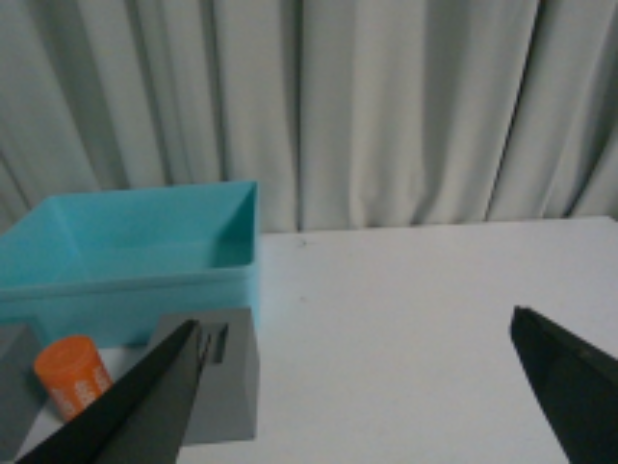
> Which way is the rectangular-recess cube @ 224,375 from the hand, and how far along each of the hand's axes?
7.7 cm left, then 18.3 cm down, then 13.6 cm forward
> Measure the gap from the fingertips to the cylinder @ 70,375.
32.0 cm
